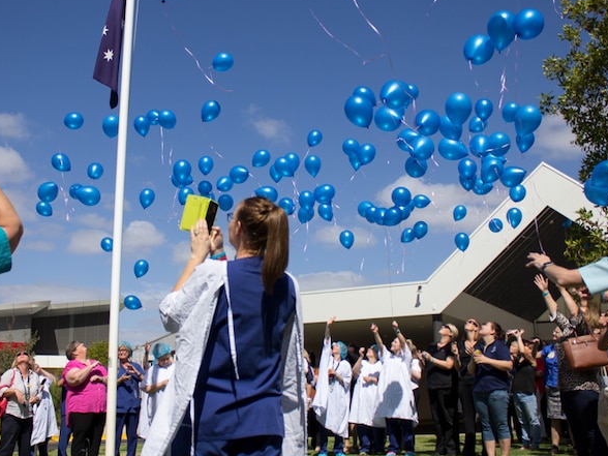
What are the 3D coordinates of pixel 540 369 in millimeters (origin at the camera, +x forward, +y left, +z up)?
(13569, -4370, -2628)

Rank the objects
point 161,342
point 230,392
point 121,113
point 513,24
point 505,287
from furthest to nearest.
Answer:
point 505,287 > point 161,342 > point 513,24 > point 121,113 > point 230,392

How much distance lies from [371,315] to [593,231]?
1242 centimetres

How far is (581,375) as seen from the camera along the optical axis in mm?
7364

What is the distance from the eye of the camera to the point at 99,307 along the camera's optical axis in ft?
137

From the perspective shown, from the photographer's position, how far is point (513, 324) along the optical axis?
2800cm

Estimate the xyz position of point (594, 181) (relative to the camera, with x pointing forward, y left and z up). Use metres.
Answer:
(9.04, -3.56, 0.57)

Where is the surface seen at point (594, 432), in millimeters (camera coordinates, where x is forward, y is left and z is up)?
(7300, -2872, -2033)

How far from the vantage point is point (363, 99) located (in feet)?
31.7

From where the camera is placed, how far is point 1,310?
3898 centimetres

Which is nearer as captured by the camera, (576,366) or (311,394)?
(576,366)

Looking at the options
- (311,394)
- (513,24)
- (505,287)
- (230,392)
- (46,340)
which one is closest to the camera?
(230,392)

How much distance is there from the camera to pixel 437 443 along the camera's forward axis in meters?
11.6

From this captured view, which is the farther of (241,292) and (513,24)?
(513,24)

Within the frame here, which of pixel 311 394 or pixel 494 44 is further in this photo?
pixel 311 394

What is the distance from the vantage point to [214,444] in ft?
9.40

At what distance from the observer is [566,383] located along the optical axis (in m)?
7.50

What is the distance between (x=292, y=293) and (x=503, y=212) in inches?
646

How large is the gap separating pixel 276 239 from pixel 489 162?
7576 mm

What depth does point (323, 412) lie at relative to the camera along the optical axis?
1252 cm

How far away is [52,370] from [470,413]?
2898 centimetres

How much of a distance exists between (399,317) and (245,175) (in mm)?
11739

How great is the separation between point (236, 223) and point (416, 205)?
9.12 m
